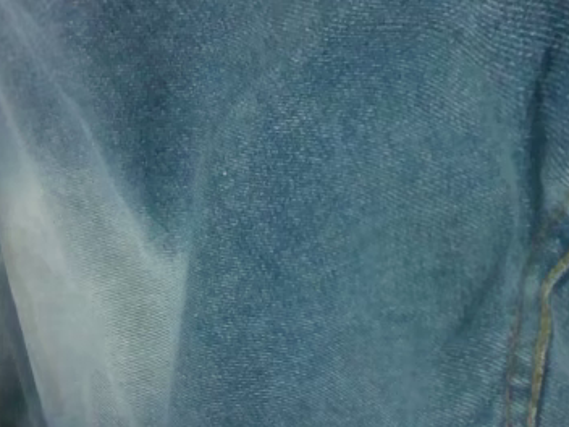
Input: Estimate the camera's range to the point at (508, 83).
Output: The camera is 17.2 cm from the point at (508, 83).
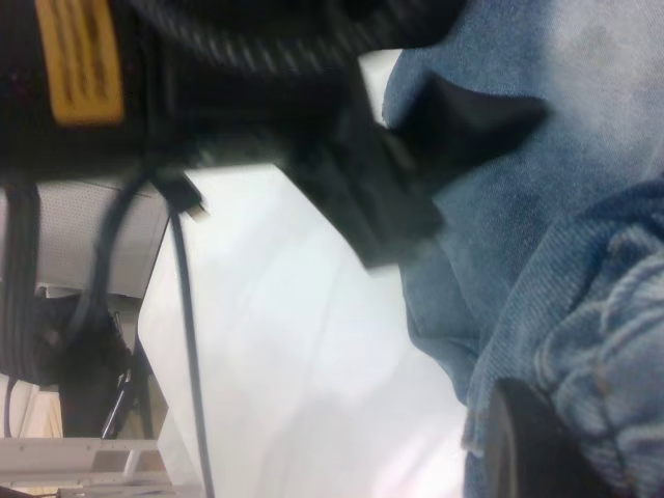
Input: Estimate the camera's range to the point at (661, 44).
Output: The camera is 30.4 cm from the point at (661, 44).
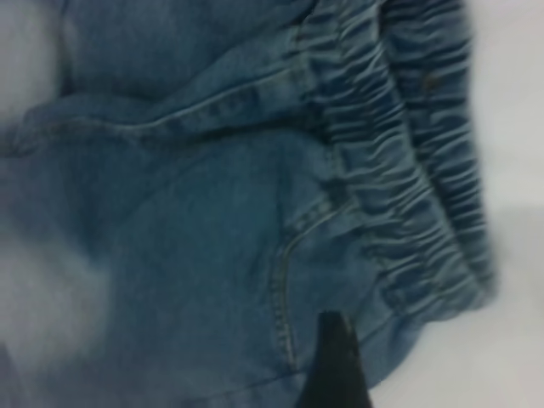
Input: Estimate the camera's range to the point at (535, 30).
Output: The camera is 22.5 cm from the point at (535, 30).
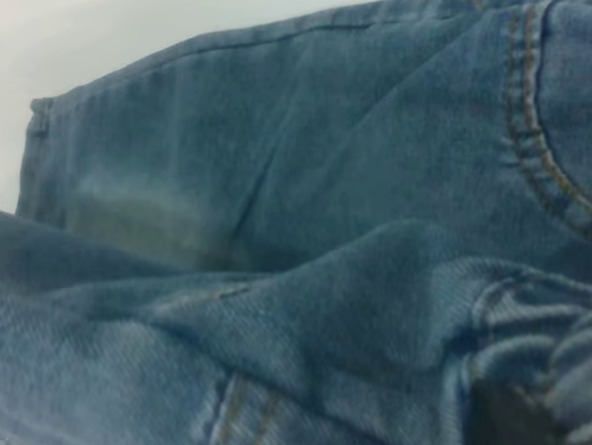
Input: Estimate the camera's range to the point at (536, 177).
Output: The camera is 25.3 cm from the point at (536, 177).
